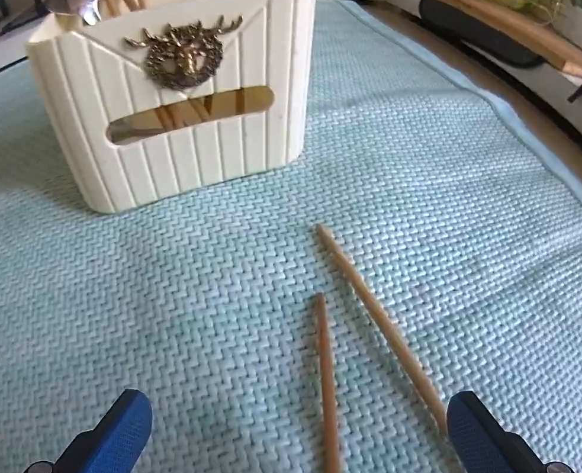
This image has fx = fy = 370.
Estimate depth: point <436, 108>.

Roughly 32.7 centimeters.

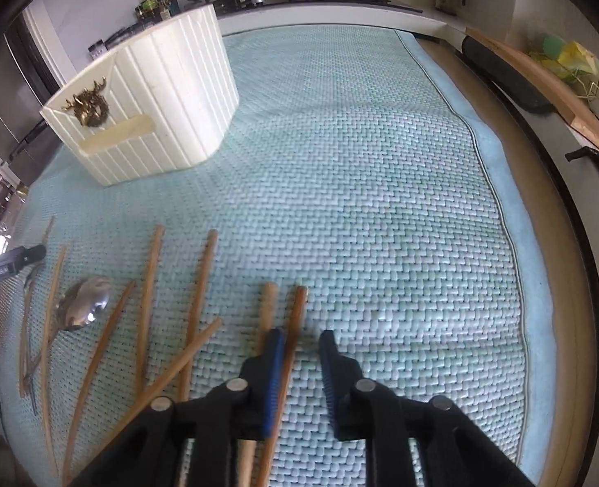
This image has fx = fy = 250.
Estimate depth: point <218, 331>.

Roughly 13.3 centimeters.

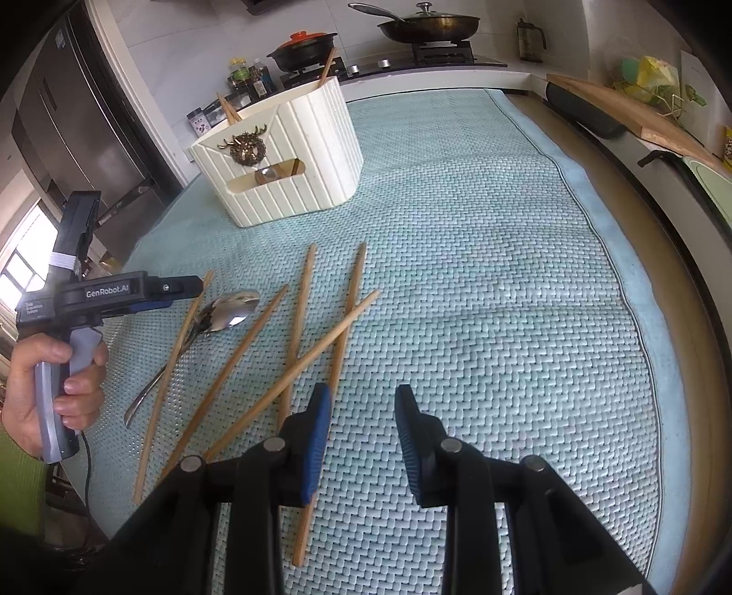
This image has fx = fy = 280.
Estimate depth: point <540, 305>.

Roughly 16.4 centimeters.

